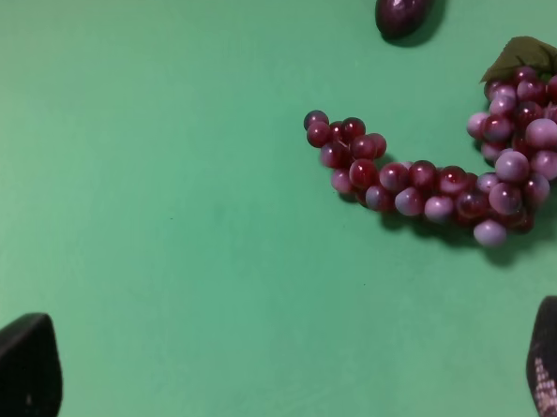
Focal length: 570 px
Input: How far away from the fingertips is the eggplant?
Output: 361mm.
